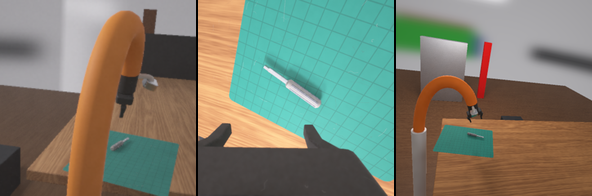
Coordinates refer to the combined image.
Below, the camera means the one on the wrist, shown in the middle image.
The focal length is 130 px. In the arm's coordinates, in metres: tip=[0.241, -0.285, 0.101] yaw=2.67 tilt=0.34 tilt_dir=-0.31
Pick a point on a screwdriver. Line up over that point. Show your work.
Screwdriver: pixel (296, 88)
Going straight down, the gripper lands at: (294, 92)
Error right in the picture ≈ 0.003 m
Error up in the picture ≈ 0.008 m
Picture right, in the arm's axes = (cos(yaw), sin(yaw)) = (cos(2.67), sin(2.67)) = (-0.891, 0.454)
Picture up, in the arm's axes = (-sin(yaw), cos(yaw)) = (-0.454, -0.891)
Move = error right * picture right + error up * picture up = 0.003 * (-0.891, 0.454) + 0.008 * (-0.454, -0.891) = (-0.006, -0.006) m
New position = tip + move = (0.241, -0.285) + (-0.006, -0.006) = (0.235, -0.291) m
Length of the move = sqrt((-0.006)^2 + (-0.006)^2) = 0.008 m
Already lined up (within 0.02 m)? 0.008 < 0.02, so yes
